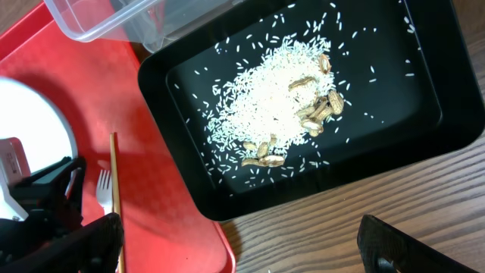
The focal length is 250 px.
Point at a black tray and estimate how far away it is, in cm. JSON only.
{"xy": [427, 105], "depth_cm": 23.3}
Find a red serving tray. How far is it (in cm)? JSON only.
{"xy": [79, 73], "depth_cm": 30.7}
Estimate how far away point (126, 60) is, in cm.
29.0
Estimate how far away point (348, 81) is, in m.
0.24
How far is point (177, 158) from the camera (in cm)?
26.3
